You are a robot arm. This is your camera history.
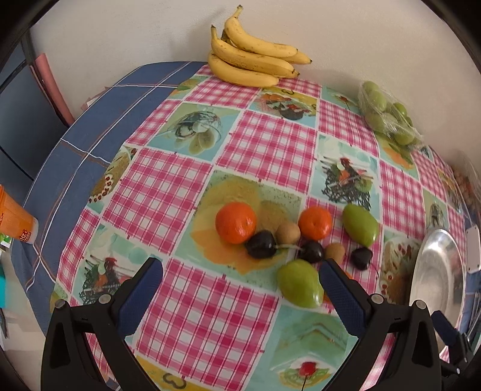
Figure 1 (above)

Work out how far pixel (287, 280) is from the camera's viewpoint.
15.2 cm
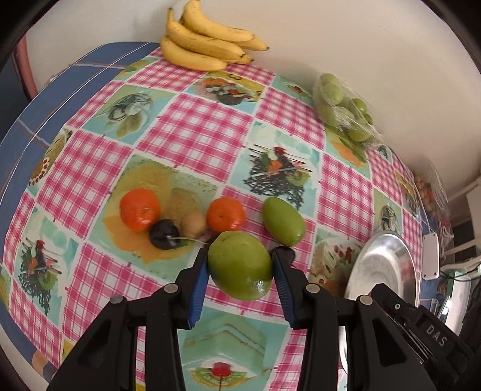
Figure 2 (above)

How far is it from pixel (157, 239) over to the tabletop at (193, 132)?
14.6 cm
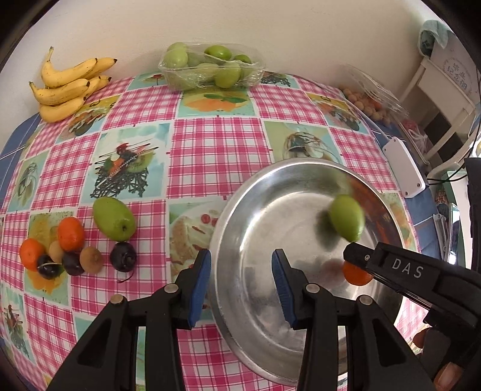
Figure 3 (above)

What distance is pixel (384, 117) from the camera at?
33.4 cm
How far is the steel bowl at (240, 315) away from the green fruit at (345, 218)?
13.2 cm
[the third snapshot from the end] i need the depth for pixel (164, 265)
18.1 cm
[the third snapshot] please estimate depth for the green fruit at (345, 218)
15.8 cm
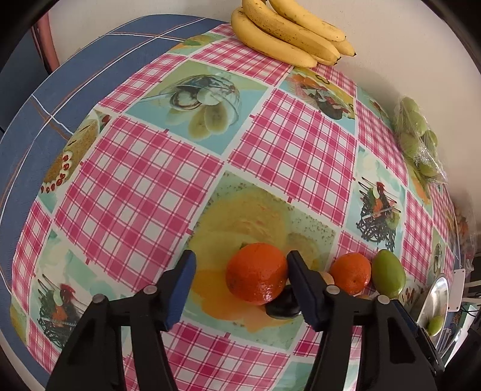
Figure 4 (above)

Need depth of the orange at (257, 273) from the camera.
9.7 cm
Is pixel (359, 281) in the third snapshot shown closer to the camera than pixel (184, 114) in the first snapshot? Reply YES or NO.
YES
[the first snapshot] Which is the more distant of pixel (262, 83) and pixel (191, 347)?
pixel (262, 83)
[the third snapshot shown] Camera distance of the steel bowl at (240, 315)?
13.8 cm
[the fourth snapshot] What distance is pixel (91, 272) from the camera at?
10.4 cm
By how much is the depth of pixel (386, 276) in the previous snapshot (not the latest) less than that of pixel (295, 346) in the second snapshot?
6.6 cm
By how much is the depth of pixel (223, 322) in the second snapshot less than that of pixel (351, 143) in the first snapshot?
10.1 cm
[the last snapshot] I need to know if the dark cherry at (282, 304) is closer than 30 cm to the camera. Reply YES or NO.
YES
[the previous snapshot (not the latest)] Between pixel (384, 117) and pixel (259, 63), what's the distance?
35.8 cm
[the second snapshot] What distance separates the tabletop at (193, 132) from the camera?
22.5 cm
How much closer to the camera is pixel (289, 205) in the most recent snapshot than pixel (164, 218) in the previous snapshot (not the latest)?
2.4 cm
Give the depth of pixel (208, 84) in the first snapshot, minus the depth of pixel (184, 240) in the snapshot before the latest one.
15.9 cm
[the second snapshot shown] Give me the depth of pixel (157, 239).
15.2 cm
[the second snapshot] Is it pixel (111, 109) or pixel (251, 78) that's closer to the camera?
pixel (111, 109)
